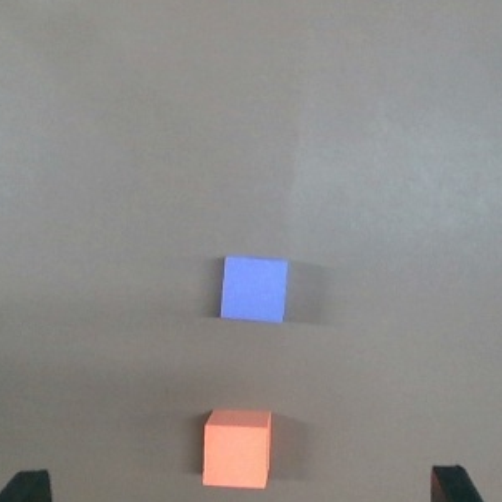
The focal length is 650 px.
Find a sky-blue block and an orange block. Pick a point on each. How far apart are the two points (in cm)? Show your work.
Sky-blue block: at (253, 283), depth ≈ 62.1 cm
Orange block: at (235, 434), depth ≈ 63.0 cm
Gap in the image plane ≈ 15.0 cm
Depth gap = 63.0 - 62.1 = 0.9 cm
Straight-line distance = √(gap in the image plane² + depth gap²) = √(15.0² + 0.9²) = 15.0 cm
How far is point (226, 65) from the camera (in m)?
0.680
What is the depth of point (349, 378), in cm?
68.2
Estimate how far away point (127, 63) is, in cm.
68.4
